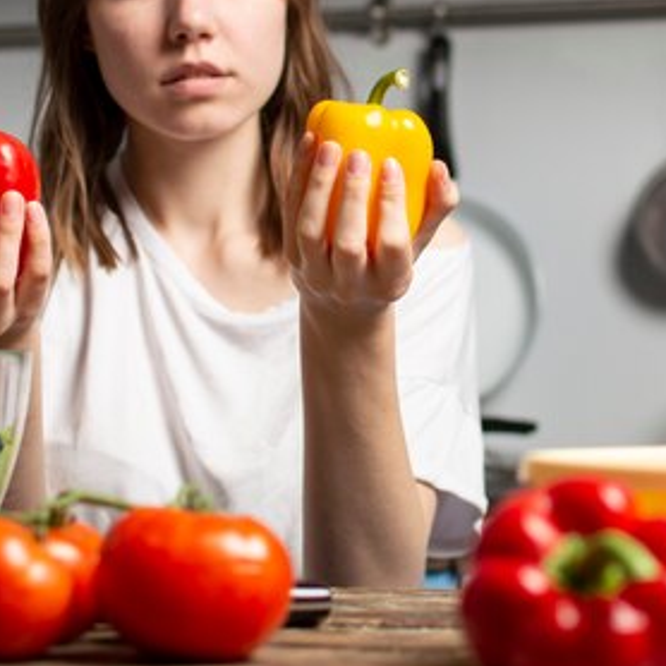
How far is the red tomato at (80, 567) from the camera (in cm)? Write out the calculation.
Edges: (69, 518), (88, 629)
Actual span ≈ 5.1 cm
Span in pixels = sqrt((88 - 69)^2 + (629 - 518)^2) = 113 px
Focal length ≈ 1900 px
Distance from the camera = focal length * actual span / span in pixels = 1900 * 5.1 / 113 = 85.8 cm
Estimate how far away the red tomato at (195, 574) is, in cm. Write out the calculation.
Edges: (96, 584), (294, 584)
Actual span ≈ 8.6 cm
Span in pixels = 294 - 96 = 198 px
Distance from the camera = focal length * actual span / span in pixels = 1900 * 8.6 / 198 = 82.5 cm
